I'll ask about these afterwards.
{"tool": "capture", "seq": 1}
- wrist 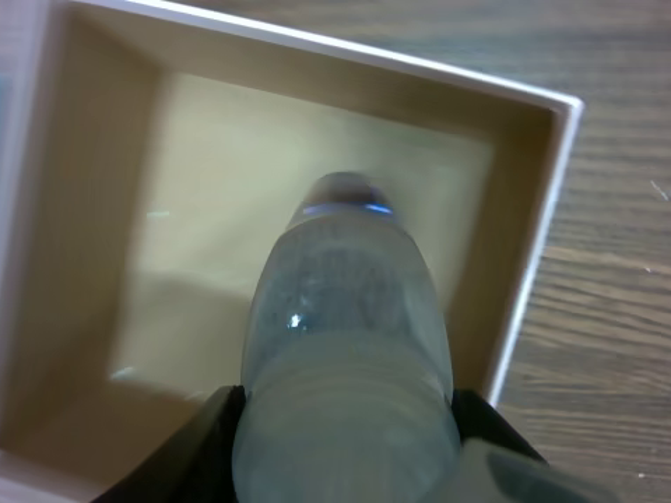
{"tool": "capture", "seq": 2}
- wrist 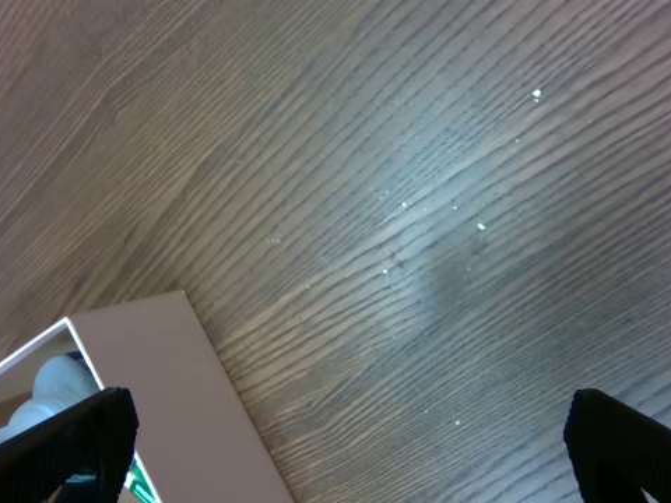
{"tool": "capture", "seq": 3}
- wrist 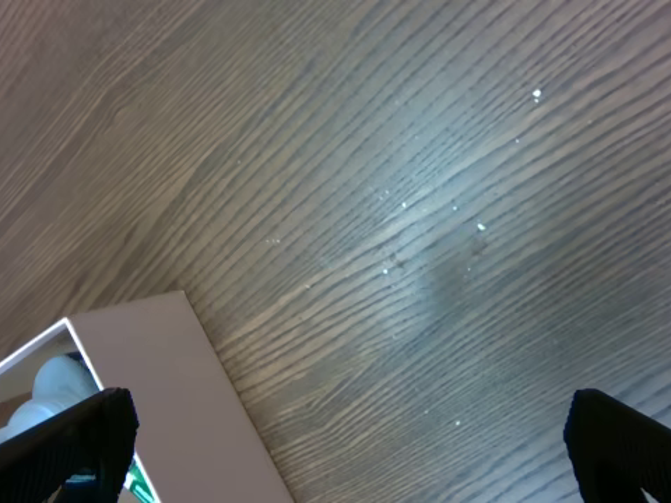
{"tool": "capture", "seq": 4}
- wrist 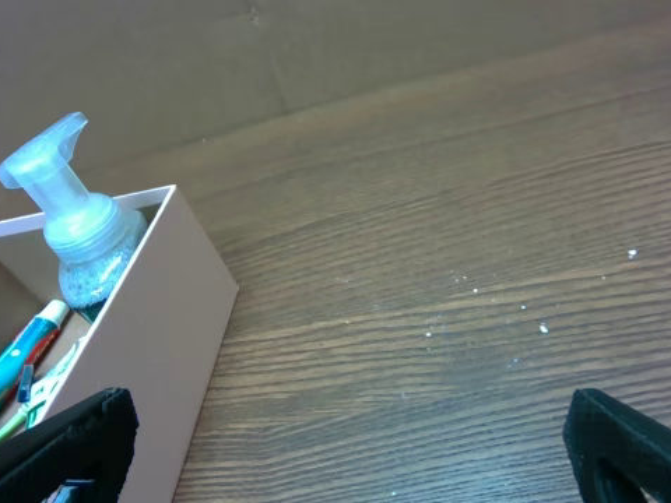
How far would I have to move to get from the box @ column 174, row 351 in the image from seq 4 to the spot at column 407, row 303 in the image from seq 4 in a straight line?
0.153m
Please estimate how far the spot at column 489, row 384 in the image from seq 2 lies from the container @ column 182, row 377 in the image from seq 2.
0.205m
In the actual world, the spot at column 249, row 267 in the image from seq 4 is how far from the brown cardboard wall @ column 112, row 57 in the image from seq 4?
0.360m
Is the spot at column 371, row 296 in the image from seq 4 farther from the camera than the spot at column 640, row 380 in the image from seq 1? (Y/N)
Y
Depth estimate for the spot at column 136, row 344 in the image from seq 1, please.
0.279m
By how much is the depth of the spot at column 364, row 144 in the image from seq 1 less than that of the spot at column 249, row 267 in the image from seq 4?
0.138m
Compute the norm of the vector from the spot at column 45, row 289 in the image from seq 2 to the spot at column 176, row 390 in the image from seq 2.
0.197m
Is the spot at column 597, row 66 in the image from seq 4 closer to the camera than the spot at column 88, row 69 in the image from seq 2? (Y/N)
N
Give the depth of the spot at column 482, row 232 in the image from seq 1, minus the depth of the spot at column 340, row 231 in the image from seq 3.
-0.067m
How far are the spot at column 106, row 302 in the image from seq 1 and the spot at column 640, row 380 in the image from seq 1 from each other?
0.304m
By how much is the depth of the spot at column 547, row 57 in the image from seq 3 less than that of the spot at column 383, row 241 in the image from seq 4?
0.102m
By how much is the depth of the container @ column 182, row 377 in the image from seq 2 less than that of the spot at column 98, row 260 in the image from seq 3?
0.074m
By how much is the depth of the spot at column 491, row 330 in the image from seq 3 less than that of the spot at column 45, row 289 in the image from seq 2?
0.122m
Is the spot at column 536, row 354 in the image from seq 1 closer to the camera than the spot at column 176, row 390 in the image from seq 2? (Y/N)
Y
